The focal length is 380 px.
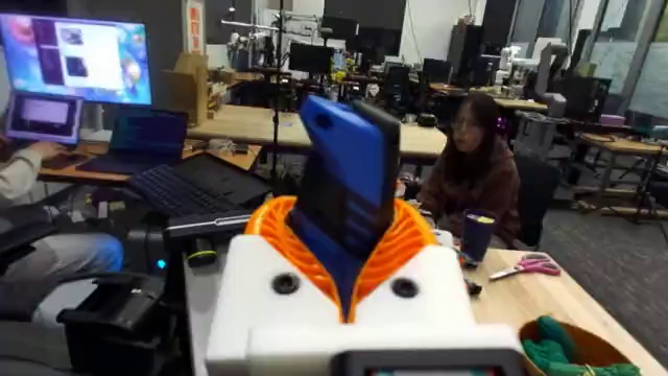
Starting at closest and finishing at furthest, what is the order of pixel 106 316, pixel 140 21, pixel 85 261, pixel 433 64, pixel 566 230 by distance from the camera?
pixel 106 316
pixel 85 261
pixel 140 21
pixel 566 230
pixel 433 64

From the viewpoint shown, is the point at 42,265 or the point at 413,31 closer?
the point at 42,265

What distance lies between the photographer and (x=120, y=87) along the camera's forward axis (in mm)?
1749

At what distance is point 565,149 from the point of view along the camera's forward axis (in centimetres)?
388.1

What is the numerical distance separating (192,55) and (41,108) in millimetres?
939

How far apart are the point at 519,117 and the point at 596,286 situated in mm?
1943

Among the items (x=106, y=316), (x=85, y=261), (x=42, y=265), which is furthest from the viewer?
(x=85, y=261)

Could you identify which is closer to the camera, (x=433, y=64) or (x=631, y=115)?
(x=631, y=115)

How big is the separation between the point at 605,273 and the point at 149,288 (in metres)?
2.790

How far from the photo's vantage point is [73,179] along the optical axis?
4.458 feet

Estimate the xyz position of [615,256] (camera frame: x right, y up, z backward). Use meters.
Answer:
(1.906, -0.508, -2.621)

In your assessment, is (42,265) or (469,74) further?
(469,74)

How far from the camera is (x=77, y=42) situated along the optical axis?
1.701 m

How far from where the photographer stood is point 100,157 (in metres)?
1.569

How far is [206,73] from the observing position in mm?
2401

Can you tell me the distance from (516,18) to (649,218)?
3.145 metres

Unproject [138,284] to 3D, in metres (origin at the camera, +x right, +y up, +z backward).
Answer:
(-0.184, -0.094, -0.351)

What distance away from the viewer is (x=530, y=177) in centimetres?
173.6

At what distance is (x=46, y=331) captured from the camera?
12.42 inches

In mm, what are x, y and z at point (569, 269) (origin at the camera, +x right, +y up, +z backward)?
(1440, -545, -2375)

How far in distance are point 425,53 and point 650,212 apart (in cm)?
330.0

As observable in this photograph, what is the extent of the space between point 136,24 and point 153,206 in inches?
42.97

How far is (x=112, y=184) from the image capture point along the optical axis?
4.450ft
